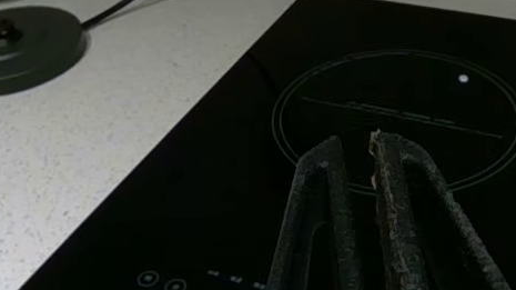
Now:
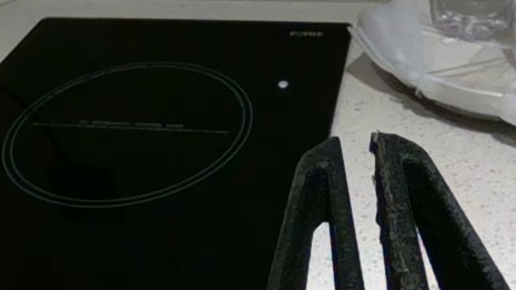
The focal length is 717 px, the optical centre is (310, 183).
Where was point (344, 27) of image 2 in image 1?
out of view
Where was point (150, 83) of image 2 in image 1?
[416, 72]
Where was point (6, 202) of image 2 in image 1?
[276, 173]
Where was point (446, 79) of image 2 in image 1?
out of view
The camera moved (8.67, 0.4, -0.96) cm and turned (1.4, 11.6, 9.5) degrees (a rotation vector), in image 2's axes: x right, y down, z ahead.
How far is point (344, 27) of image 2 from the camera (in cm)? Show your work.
In image 1: out of view, so can't triangulate
Depth by eye ≈ 65.4 cm
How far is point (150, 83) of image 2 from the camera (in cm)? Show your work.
In image 1: (416, 72)
Lens distortion: small
Corrected for the turn = (416, 72) rotated by (-1.4, -11.6, -9.5) degrees = (252, 87)
Parallax in x = 252 - 150 = 102 px
Pixels from centre = 252 - 310 = -58 px
Depth = (focal length × move right - pixels from centre × move ahead) / parallax = (717 × 8.67 - (-58) × (-0.96)) / 102 = (6216.39 - 55.68) / 102 = 6160.71 / 102 = 60.4 cm
